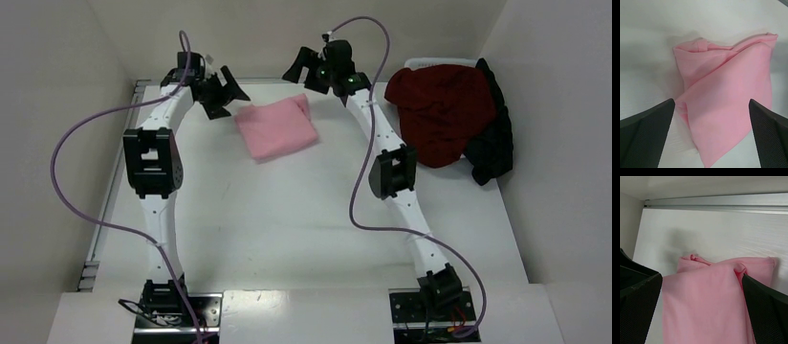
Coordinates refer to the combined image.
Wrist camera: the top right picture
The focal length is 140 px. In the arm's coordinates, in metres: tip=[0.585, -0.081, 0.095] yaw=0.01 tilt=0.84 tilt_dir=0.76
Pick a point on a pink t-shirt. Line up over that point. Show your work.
Pink t-shirt: at (726, 105)
Where the gripper would land: (680, 83)
Gap right in the image: about 0.068 m
Gap up in the image: about -0.046 m
Image right, in the arm's axes = (cos(yaw), sin(yaw)) = (cos(0.01), sin(0.01)) = (1.000, 0.010)
Image up, in the arm's axes = (-sin(yaw), cos(yaw)) = (-0.010, 1.000)
Move = gap right * image right + gap up * image up = 0.068 * (1.000, 0.010) + (-0.046) * (-0.010, 1.000) = (0.068, -0.045) m
Goal = tip + move = (0.585, -0.081) + (0.068, -0.045) = (0.653, -0.126) m
Length of the move = sqrt(0.068^2 + (-0.045)^2) = 0.082 m
Lined up before moving (within 0.02 m)? 0.082 >= 0.02, so no
